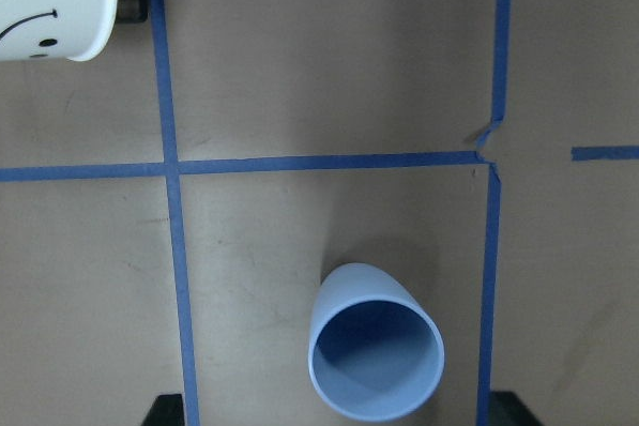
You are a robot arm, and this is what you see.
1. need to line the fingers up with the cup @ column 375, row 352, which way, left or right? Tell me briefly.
Right.
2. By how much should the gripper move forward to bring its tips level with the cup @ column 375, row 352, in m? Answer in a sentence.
I'd say 0.194 m.
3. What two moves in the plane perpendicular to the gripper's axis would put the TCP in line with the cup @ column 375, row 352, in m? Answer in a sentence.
Shift 0.043 m to the right and 0.060 m down.
